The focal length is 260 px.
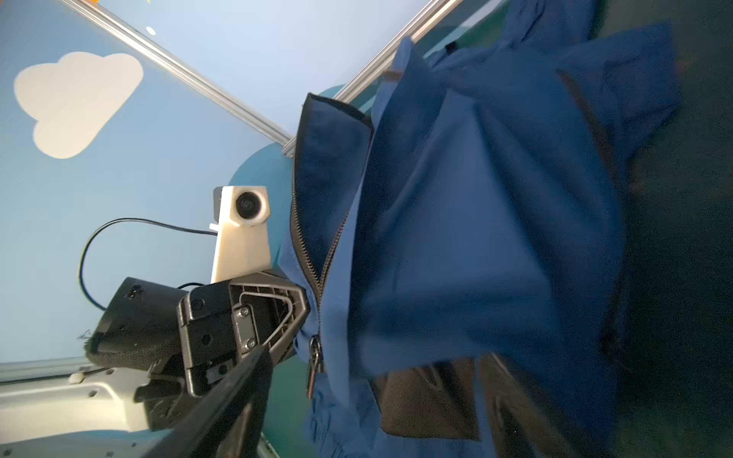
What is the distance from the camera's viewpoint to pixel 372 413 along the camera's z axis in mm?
267

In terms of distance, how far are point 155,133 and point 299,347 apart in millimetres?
821

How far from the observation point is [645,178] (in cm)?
18.9

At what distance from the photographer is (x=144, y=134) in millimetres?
697

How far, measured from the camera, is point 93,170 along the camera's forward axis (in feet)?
2.042

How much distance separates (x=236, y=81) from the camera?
2.540 feet

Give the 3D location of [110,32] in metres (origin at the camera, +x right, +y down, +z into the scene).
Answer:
(-0.694, -0.444, 0.688)

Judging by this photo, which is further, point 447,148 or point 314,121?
point 314,121

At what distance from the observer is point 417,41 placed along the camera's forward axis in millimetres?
500

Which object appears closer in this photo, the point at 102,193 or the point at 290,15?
the point at 290,15

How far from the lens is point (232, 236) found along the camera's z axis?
0.646ft

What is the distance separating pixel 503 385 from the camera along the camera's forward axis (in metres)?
0.072

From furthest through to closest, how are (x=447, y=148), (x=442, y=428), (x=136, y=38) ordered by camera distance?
(x=136, y=38) > (x=442, y=428) > (x=447, y=148)

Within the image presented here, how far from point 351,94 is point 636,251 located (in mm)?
592

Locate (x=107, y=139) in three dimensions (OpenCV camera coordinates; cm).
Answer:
(-66.2, -16.5, 64.9)

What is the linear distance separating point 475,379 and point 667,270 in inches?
6.64

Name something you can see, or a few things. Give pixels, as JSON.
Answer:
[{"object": "slider", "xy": [315, 357]}]

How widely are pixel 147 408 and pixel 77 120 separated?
73.3cm
